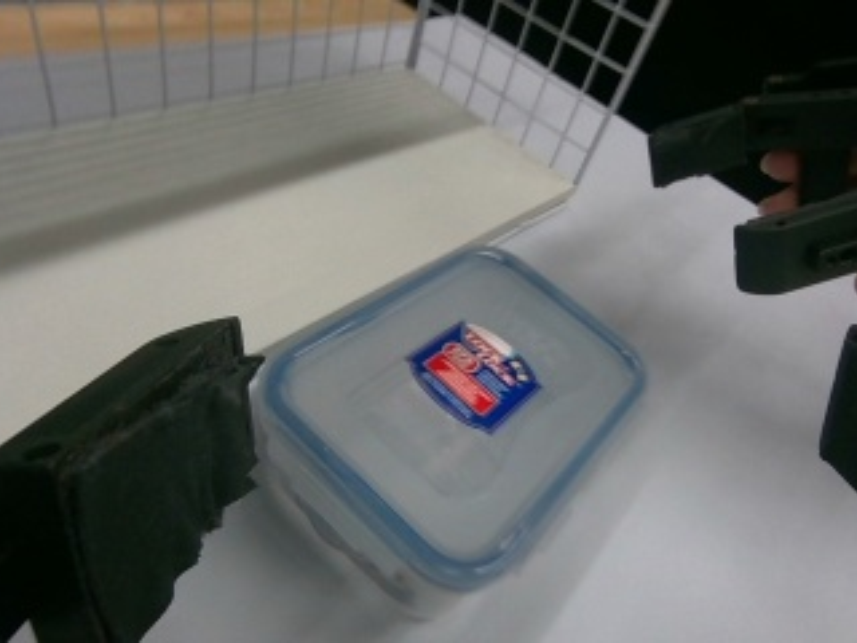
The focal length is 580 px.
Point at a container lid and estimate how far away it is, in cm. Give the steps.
Location: (451, 395)
Endpoints: (353, 311), (563, 494)
Span in pixels = sqrt((563 - 353)^2 + (494 - 311)^2) = 279 px
True span: about 8.8 cm
Distance from the camera = focal length * true span / span in pixels = 580 * 8.8 / 279 = 18.3 cm
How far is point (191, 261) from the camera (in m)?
0.23
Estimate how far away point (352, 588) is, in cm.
18.1
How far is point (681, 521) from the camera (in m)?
0.24
